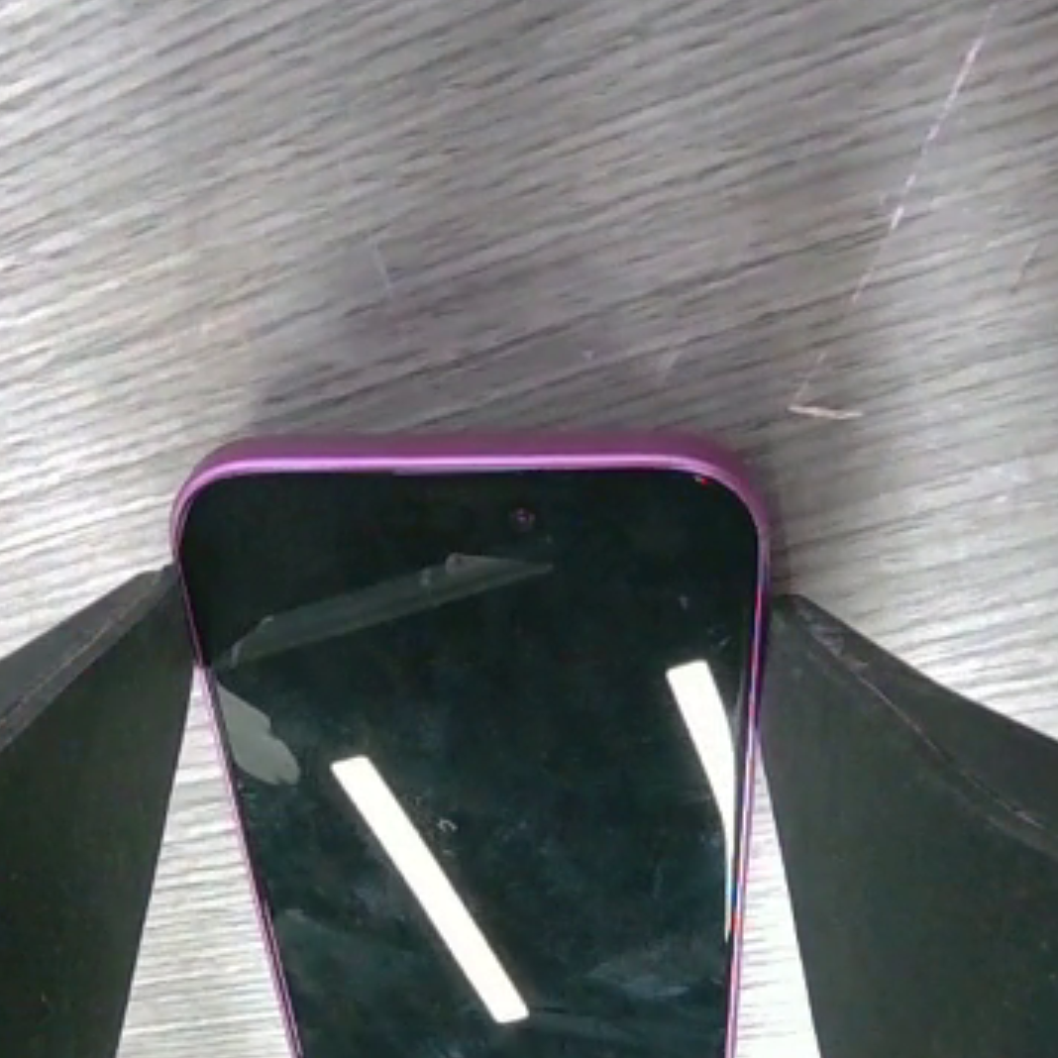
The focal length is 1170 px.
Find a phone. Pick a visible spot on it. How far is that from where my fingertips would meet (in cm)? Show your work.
Where the fingertips would meet: pixel (469, 618), depth ≈ 14.9 cm
Phone: pixel (476, 649), depth ≈ 14.4 cm
Ahead = object depth − fingertip depth = 14.4 − 14.9 = -0.5 cm
Right of the fingertips ≈ 0.1 cm
Down from the fingertips ≈ 0.3 cm
Distance = √(ahead² + right² + down²) = √((-0.5)² + 0.1² + 0.3²) = 0.6 cm
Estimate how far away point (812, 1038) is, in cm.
18.5
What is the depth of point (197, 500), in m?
0.139
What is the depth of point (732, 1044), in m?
0.172
